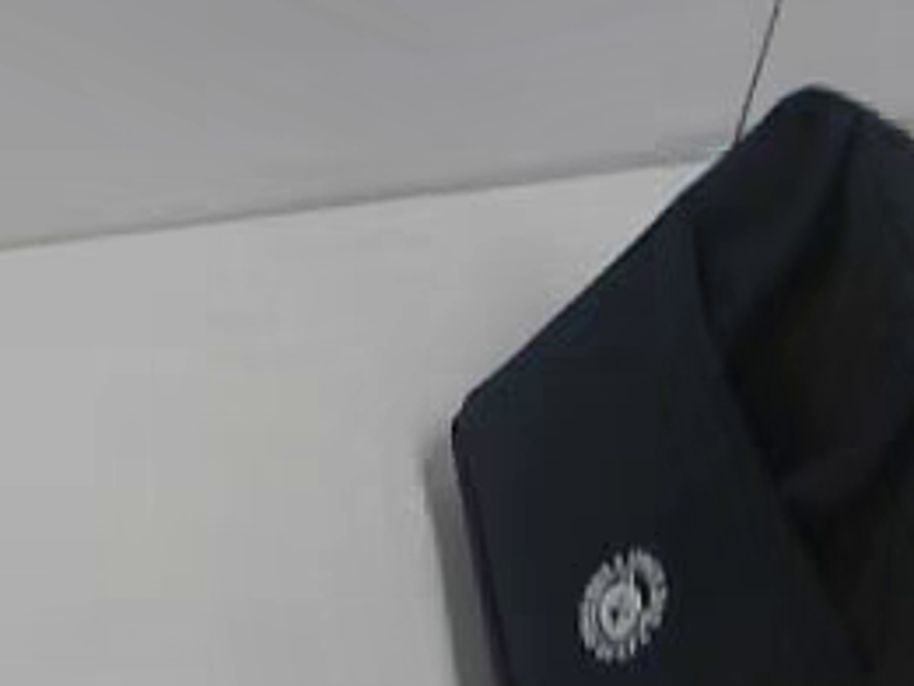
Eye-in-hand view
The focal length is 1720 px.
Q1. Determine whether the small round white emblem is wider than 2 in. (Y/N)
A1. N

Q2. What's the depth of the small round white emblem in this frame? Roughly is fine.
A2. The small round white emblem sits about 21 in away.

